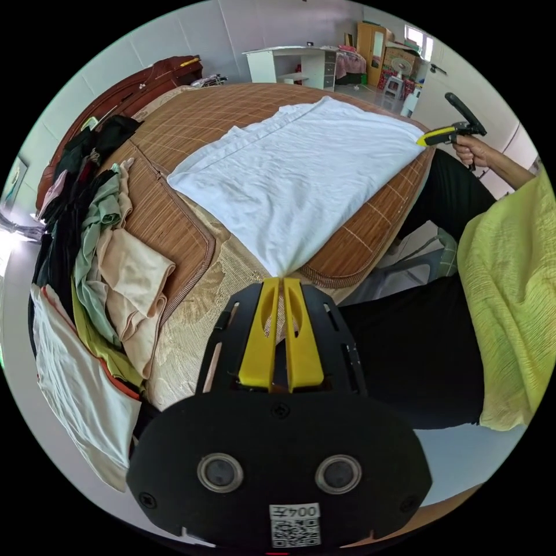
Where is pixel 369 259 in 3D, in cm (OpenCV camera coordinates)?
(11.9, -3.3, 20.0)

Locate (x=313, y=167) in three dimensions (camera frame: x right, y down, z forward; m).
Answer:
(0.061, -0.214, 0.253)

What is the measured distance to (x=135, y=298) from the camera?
225mm

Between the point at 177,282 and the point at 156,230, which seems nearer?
the point at 177,282

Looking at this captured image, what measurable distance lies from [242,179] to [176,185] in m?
0.17

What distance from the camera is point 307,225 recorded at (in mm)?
203

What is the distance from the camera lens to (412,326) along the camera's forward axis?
17.3 centimetres

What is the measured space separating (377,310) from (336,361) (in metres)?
0.18

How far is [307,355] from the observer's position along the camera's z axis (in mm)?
70

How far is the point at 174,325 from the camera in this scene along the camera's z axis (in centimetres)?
21.6

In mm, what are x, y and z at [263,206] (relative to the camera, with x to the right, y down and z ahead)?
(-25, -116, 228)

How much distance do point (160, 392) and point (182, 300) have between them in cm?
15.6

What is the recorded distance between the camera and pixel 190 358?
0.18m

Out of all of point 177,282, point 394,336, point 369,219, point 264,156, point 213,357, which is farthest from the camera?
point 264,156

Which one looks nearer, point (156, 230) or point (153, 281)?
point (153, 281)

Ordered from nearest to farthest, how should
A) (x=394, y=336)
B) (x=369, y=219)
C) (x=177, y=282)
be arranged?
(x=394, y=336), (x=369, y=219), (x=177, y=282)

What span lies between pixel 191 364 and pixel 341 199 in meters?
0.30

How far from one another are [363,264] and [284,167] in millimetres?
225

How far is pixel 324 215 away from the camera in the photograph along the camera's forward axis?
0.663 ft

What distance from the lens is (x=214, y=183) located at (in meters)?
0.26

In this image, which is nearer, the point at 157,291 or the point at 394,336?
the point at 394,336

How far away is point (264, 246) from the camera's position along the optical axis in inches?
8.07

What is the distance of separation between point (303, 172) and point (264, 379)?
0.31 m
